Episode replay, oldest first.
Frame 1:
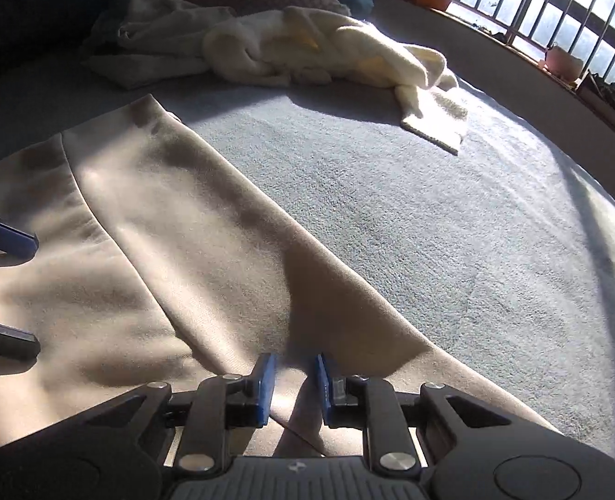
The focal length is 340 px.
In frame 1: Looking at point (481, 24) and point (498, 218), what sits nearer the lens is point (498, 218).
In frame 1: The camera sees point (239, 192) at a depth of 7 in.
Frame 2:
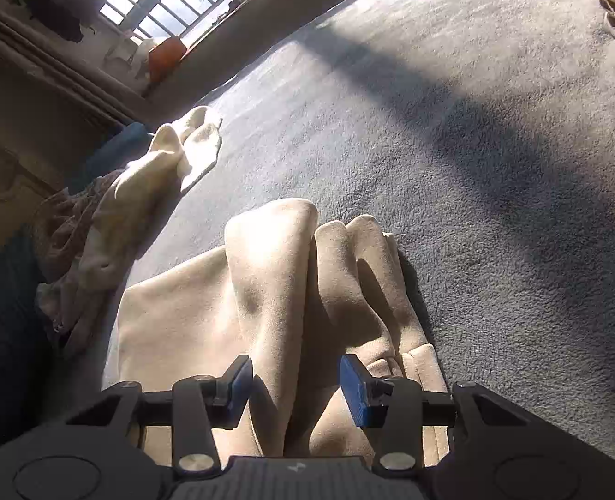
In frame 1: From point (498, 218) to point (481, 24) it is 82 in.
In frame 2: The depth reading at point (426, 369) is 6 in.
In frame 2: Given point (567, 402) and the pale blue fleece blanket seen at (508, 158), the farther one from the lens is the pale blue fleece blanket seen at (508, 158).
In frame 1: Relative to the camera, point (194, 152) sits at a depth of 9 in.
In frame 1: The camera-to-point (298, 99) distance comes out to 16 in.
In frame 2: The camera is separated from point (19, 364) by 24 in.
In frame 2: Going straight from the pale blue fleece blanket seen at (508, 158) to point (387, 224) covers 4 in.
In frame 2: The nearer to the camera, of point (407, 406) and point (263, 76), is point (407, 406).
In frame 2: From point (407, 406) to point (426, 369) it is 3 in.
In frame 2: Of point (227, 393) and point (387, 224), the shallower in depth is point (227, 393).
